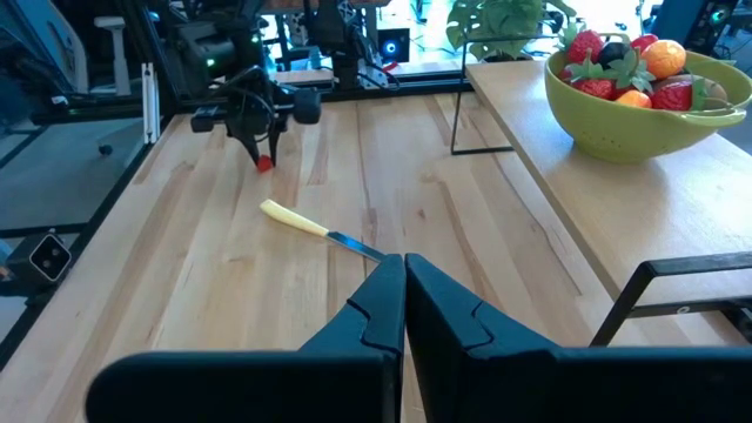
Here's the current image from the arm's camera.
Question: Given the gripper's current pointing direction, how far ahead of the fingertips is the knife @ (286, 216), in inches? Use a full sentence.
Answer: Counting only the direction the gripper points, the knife @ (286, 216) is ahead of the jaw tips by 14.9 in.

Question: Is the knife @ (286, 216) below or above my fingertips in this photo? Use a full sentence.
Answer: The knife @ (286, 216) appears above the fingertips in the photo.

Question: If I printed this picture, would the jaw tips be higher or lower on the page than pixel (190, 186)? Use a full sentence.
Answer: The jaw tips are lower in the picture.

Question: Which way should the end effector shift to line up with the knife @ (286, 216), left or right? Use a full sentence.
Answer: In this image, the knife @ (286, 216) sits on the gripper's left.

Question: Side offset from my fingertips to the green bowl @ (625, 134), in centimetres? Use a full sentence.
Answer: The left/right gap between the gripper fingers and the green bowl @ (625, 134) measures 18.0 cm right.

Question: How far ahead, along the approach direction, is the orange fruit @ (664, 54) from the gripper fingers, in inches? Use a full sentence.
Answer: Along where the gripper points, the separation between its tips and the orange fruit @ (664, 54) is 8.6 in.

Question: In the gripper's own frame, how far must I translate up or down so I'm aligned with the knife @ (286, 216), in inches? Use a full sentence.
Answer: The up/down move of the end effector in its own frame that lines it up with the knife @ (286, 216) is 5.2 in down.

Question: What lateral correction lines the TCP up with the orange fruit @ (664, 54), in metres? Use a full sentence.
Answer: Lining my fingers up with the orange fruit @ (664, 54) takes a sideways move of 0.212 m right.

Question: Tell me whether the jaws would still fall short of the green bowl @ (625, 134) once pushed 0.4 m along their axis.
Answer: no

